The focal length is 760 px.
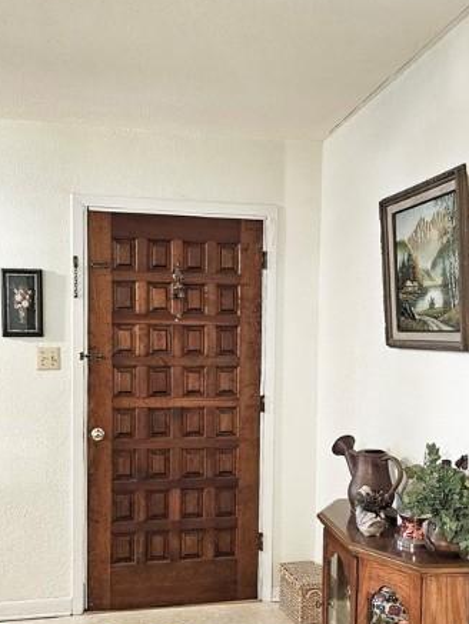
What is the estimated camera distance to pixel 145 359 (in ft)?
13.0

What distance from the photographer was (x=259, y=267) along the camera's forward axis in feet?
13.5

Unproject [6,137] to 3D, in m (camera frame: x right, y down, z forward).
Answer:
(-1.12, -0.84, 3.90)

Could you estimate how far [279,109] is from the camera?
142 inches

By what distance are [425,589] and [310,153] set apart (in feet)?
8.60

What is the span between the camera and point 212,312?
403cm

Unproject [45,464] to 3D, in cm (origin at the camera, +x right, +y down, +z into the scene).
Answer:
(-96, 78, 386)

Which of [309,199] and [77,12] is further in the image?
[309,199]

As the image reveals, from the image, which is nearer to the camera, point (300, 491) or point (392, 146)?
point (392, 146)

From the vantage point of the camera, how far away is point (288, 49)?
9.47 feet

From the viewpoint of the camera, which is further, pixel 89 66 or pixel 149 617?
pixel 149 617

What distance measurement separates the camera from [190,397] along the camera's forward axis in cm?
400

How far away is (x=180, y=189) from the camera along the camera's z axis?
403 centimetres

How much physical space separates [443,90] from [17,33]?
1.50 m

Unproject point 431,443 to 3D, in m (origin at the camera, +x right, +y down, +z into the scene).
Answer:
(0.68, 0.45, 2.56)

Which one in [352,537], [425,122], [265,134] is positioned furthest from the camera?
[265,134]

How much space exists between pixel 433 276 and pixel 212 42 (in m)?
1.15

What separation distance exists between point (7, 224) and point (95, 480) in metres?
1.36

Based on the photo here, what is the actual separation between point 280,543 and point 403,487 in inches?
55.8

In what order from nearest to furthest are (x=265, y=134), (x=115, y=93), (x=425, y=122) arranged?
(x=425, y=122), (x=115, y=93), (x=265, y=134)

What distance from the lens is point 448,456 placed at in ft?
8.42

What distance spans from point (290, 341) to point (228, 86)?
1415 millimetres

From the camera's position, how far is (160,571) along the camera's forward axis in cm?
394
